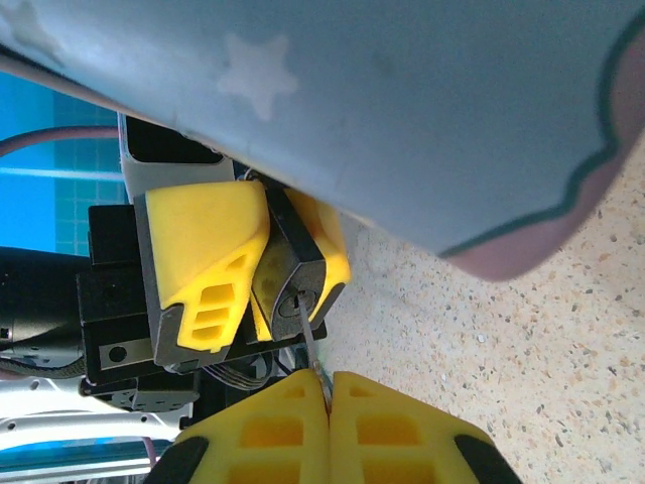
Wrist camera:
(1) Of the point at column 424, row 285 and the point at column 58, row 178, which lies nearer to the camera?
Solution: The point at column 424, row 285
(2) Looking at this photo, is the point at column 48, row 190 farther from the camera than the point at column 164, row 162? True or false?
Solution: True
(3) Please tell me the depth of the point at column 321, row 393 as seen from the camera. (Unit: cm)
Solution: 7.8 cm
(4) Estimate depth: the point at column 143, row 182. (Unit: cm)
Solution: 17.0 cm
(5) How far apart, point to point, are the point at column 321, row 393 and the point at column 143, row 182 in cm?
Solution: 13.3 cm
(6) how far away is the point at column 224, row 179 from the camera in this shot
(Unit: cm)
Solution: 18.5 cm
